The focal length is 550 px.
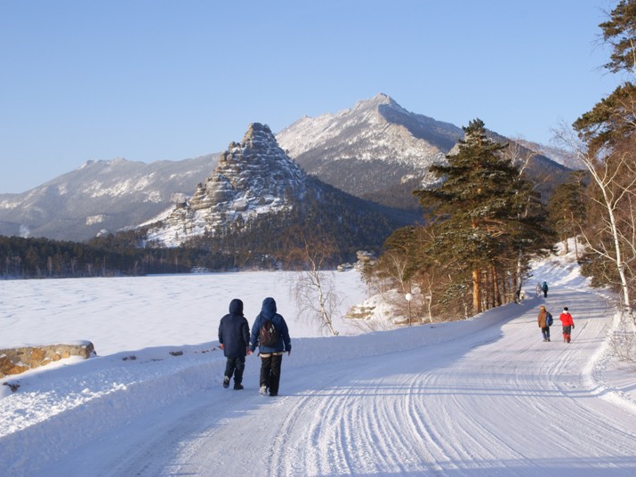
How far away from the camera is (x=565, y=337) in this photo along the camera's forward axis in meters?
21.1

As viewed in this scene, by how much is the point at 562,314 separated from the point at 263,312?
1546 cm

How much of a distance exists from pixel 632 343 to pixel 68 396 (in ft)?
58.1

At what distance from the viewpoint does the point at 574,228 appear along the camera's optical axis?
58.4m

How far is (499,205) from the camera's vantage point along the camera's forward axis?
27.8 metres

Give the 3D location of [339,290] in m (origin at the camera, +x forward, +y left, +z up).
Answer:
(67.08, -2.64, -6.39)

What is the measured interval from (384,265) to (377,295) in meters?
9.78

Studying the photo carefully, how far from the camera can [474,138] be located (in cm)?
3036

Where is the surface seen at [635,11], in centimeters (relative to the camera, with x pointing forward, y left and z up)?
(1438, -845, 605)

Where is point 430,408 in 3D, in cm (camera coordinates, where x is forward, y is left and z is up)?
(871, -181, -273)

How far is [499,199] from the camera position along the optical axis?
1099 inches

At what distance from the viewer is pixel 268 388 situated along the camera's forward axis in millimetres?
9833

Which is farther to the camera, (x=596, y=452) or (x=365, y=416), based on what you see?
(x=365, y=416)

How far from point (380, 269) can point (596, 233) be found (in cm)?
2824

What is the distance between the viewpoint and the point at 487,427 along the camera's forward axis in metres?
7.57

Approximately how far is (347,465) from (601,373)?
10.5m

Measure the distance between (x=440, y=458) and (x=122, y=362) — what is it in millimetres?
8008

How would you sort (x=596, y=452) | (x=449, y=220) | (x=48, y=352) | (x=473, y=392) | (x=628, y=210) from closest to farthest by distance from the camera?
(x=596, y=452), (x=473, y=392), (x=48, y=352), (x=628, y=210), (x=449, y=220)

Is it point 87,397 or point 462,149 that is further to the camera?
point 462,149

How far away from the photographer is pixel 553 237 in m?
32.1

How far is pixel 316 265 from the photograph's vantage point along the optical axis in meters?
30.2

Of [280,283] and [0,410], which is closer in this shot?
[0,410]

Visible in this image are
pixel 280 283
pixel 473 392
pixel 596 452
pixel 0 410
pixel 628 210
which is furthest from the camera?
pixel 280 283
